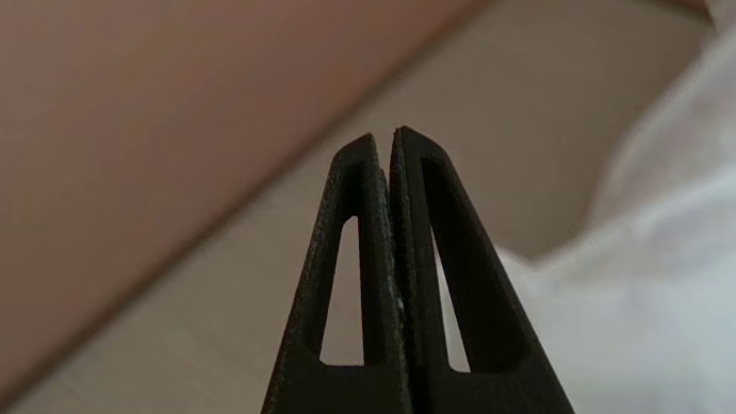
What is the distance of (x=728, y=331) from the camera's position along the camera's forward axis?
0.560 meters

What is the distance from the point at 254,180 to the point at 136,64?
1.622 ft

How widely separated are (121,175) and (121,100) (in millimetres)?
123

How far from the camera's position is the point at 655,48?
2271mm

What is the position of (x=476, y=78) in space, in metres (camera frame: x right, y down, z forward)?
(0.299, -0.358, 1.932)

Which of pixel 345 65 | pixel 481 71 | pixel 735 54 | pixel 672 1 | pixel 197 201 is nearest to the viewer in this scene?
pixel 735 54

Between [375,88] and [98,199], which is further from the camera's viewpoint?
[375,88]

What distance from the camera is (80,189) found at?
900 mm

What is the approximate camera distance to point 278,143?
54.29 inches

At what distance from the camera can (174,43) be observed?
934 millimetres

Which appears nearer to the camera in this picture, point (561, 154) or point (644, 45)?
point (561, 154)

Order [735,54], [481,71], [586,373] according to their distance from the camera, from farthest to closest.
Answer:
[481,71] → [735,54] → [586,373]

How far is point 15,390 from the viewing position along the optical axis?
0.969 meters

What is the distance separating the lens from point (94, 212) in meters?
0.950

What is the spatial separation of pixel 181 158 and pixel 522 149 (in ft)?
3.028

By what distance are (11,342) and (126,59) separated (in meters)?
0.416

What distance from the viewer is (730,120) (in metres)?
0.776

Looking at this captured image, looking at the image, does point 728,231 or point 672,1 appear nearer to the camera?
point 728,231

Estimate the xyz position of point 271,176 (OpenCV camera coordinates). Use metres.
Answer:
(-0.199, -0.065, 1.417)

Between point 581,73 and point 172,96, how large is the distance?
142.1 centimetres

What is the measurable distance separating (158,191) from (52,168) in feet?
0.797

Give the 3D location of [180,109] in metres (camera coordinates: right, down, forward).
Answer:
(-0.280, -0.147, 1.022)

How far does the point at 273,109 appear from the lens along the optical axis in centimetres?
128.5
